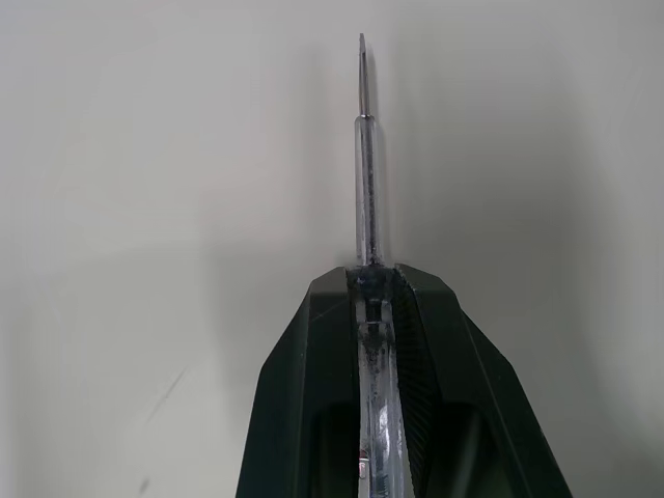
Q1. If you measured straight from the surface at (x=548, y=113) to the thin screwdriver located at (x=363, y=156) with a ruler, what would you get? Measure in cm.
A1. 6 centimetres

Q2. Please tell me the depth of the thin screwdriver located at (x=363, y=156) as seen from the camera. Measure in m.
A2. 0.11 metres

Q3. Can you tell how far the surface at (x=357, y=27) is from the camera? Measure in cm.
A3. 12 centimetres

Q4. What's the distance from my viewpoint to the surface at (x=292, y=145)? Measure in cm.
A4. 11 centimetres

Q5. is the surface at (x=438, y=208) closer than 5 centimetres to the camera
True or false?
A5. false

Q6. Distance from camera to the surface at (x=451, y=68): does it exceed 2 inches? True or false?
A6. true

